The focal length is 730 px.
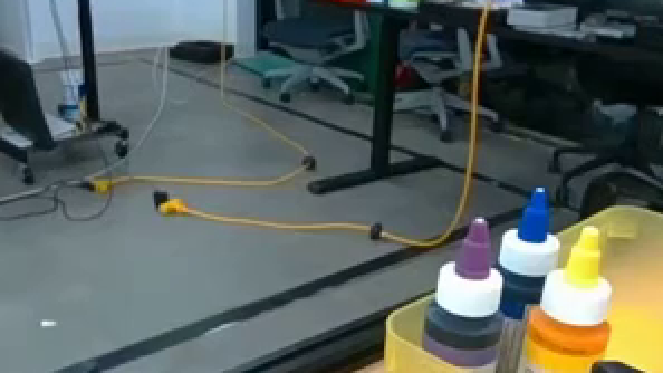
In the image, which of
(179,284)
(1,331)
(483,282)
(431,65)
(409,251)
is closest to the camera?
(483,282)

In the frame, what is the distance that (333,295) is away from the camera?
2196 mm

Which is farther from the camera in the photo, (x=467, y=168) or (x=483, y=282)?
(x=467, y=168)

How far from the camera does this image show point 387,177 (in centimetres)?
318.8

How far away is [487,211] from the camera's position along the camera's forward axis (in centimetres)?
287.8

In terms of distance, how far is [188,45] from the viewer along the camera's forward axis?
4.64 m

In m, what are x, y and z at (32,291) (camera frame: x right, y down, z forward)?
(-0.923, 0.321, 2.149)

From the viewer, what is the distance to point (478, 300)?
31.0cm

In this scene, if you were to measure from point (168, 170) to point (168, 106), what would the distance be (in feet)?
3.36

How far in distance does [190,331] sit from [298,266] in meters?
0.56

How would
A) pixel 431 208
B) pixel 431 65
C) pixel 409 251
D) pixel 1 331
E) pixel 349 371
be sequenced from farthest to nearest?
pixel 431 65
pixel 431 208
pixel 409 251
pixel 1 331
pixel 349 371

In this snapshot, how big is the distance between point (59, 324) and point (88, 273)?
0.32m

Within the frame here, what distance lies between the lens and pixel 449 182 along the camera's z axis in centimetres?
318.5

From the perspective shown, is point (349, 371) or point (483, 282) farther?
point (349, 371)

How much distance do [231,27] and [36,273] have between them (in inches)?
106.26

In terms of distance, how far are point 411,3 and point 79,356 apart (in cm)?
148.0

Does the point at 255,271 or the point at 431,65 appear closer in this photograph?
the point at 255,271

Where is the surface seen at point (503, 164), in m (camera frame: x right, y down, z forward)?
(0.783, -0.094, 3.418)

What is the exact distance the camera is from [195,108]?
4019 mm

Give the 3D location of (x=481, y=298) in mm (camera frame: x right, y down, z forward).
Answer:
(63, 48, 310)

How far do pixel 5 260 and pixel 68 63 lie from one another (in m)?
1.65

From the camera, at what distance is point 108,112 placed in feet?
12.59

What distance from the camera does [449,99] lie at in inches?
144.06
